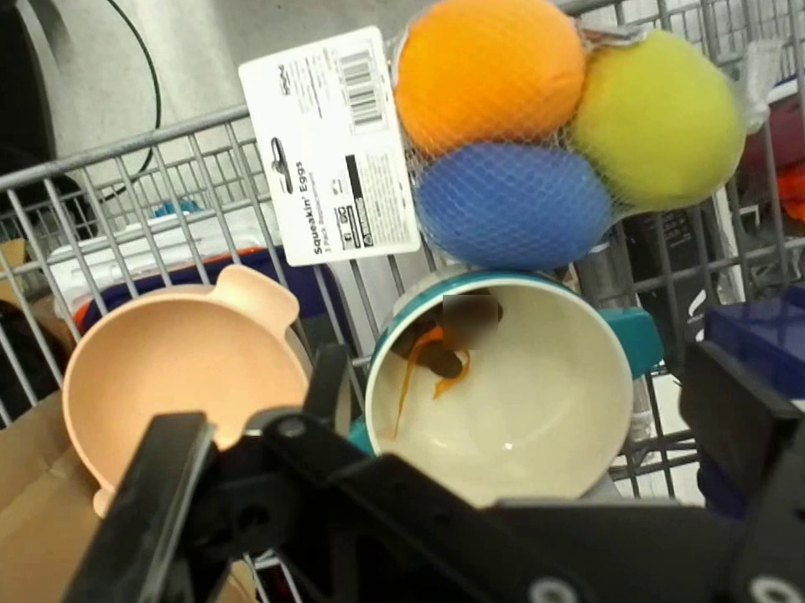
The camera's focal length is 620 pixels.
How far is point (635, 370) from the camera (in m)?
0.284
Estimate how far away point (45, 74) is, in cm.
98.3
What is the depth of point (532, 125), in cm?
26.3
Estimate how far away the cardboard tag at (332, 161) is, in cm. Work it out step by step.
True size ≈ 10.1 cm
Edge pixels: (308, 43), (353, 258)
Size in the image = √((353 - 308)² + (258 - 43)²) = 220 px
Distance = focal length × true size / size in the image = 620 × 10.1 / 220 = 28.5 cm
